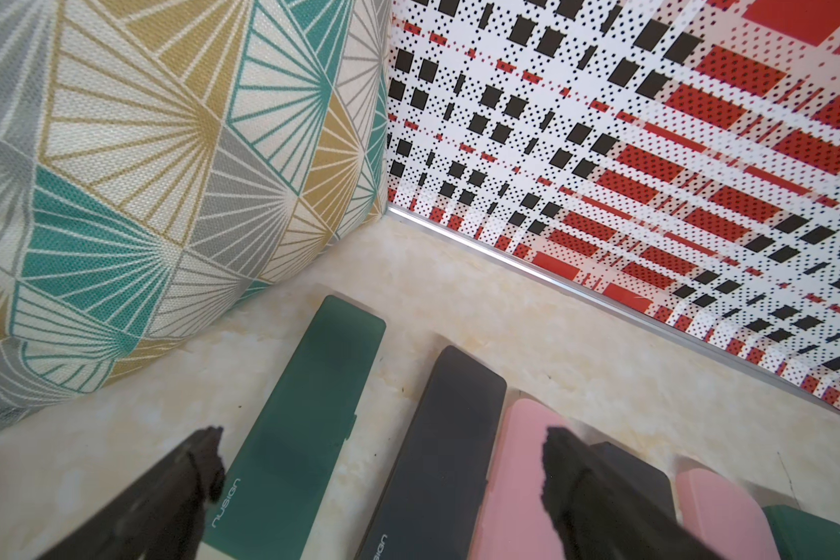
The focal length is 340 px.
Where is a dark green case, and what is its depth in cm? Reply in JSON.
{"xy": [281, 470], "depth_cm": 24.5}
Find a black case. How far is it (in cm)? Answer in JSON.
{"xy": [422, 523], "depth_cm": 24.4}
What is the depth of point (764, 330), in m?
0.477
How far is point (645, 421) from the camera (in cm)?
36.9
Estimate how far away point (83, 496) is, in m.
0.227
